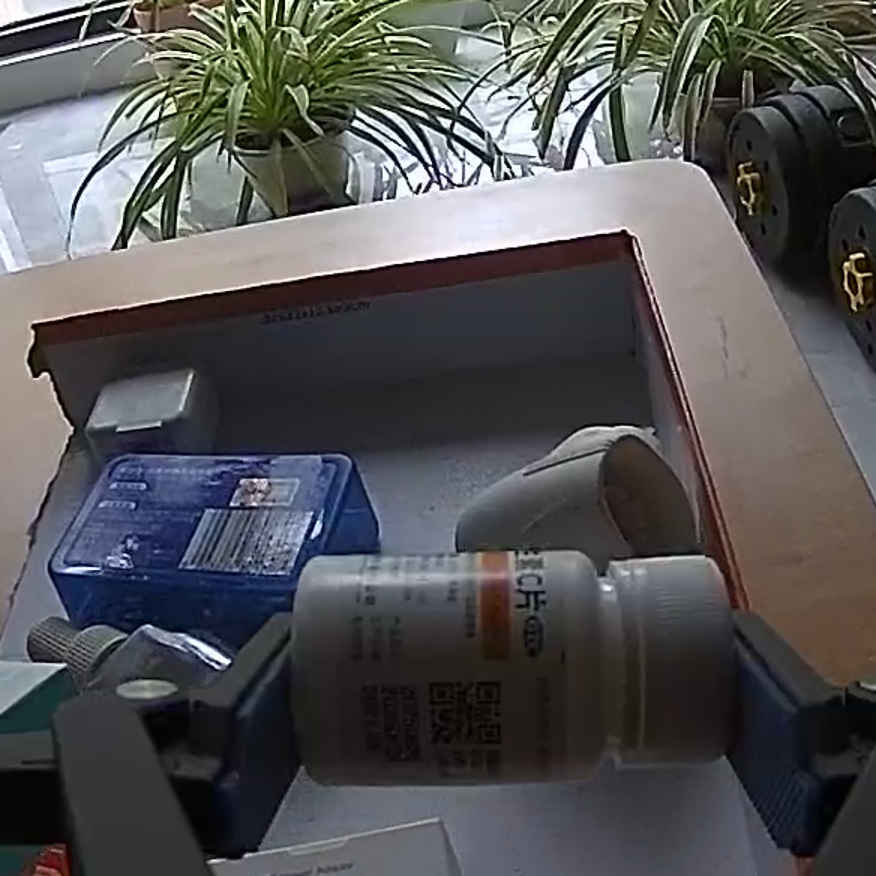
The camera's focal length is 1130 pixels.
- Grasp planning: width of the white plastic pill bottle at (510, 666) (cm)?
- For the white plastic pill bottle at (510, 666), the width is 2.5cm.
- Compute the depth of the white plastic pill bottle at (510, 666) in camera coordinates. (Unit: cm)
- From where the picture was taken, the white plastic pill bottle at (510, 666) is about 11.4cm away.
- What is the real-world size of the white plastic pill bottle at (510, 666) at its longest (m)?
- End to end, the white plastic pill bottle at (510, 666) spans about 0.047m.
